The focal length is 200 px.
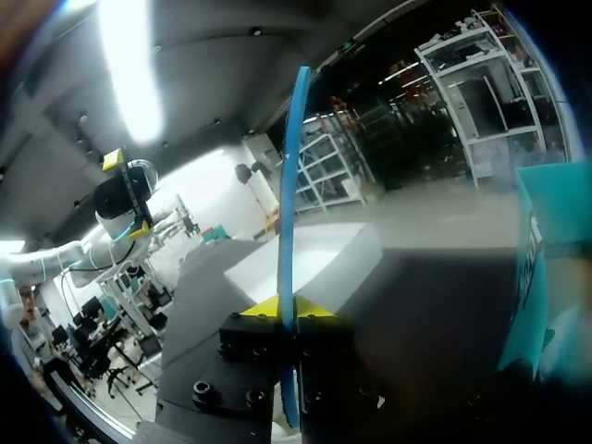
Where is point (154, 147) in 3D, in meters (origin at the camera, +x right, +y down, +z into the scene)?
(-3.158, -1.802, 3.527)

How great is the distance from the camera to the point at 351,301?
0.350m

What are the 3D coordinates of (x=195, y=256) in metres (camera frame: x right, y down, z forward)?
(-1.222, 0.420, 2.314)

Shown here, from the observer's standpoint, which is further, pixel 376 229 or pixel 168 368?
pixel 376 229

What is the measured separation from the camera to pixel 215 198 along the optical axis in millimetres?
4474

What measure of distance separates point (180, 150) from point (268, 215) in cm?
289.2

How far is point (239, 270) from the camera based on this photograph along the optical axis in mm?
586

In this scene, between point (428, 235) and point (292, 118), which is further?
point (428, 235)

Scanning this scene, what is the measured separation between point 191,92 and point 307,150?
110.21 inches

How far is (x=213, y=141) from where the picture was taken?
176.53 inches

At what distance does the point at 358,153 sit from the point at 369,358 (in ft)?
11.203

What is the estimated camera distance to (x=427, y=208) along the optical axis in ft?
6.520

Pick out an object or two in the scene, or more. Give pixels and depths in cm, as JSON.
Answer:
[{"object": "insole", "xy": [289, 184], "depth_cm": 8.8}]

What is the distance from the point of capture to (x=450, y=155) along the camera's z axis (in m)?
2.808

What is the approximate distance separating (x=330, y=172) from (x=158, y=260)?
4172mm

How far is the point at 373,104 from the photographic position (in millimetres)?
3818

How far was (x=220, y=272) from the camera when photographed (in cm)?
103.5

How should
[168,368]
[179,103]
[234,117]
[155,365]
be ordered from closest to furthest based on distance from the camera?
[168,368] → [155,365] → [179,103] → [234,117]
